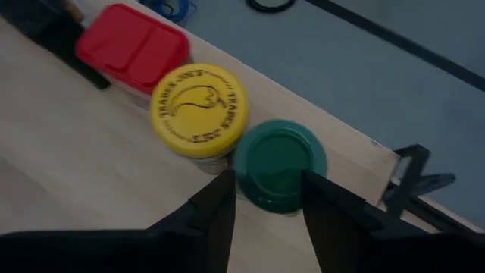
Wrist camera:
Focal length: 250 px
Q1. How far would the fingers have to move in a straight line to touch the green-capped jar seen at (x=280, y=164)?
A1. roughly 0.9 cm

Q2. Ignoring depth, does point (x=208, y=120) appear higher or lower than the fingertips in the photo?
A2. higher

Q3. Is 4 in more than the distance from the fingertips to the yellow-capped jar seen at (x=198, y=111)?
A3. yes

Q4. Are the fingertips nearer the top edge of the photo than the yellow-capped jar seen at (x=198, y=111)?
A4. no

